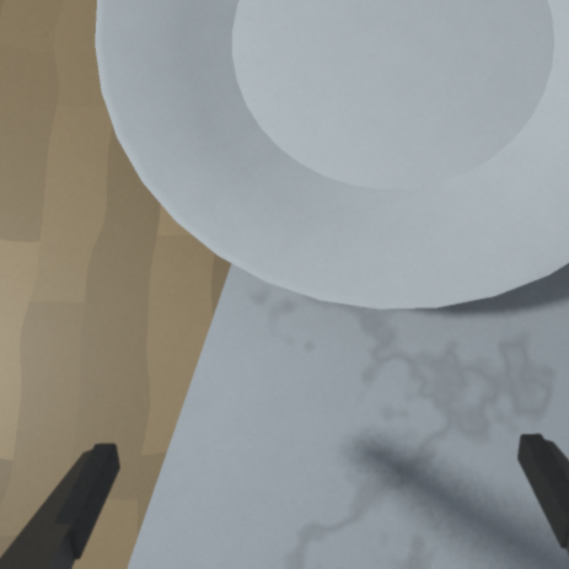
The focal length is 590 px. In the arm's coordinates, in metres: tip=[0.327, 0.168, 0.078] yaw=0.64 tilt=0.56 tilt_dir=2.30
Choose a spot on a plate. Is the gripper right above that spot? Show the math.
Plate: at (402, 121)
Going straight down, the gripper lands at: (327, 431)
Gap right in the image ~ 0.030 m
Gap up in the image ~ 0.107 m
Image right, in the arm's axes = (cos(yaw), sin(yaw)) = (cos(0.64), sin(0.64)) = (0.802, 0.597)
Image up, in the arm's axes = (-sin(yaw), cos(yaw)) = (-0.597, 0.802)
Move = gap right * image right + gap up * image up = 0.030 * (0.802, 0.597) + 0.107 * (-0.597, 0.802) = (-0.040, 0.104) m
New position = tip + move = (0.327, 0.168) + (-0.040, 0.104) = (0.287, 0.272) m
Length of the move = sqrt((-0.040)**2 + 0.104**2) = 0.111 m
Lined up (within 0.02 m)? 0.111 >= 0.02, so no
